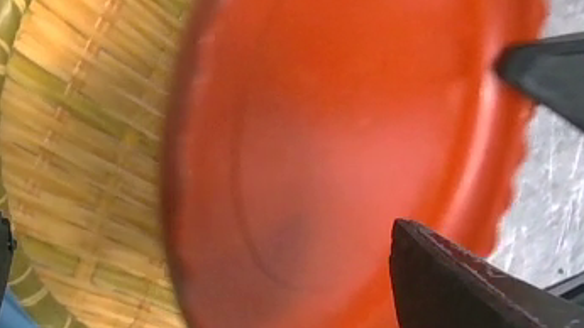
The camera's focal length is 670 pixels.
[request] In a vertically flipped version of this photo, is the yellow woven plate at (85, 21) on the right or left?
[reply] left
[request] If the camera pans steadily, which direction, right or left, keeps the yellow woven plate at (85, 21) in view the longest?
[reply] left
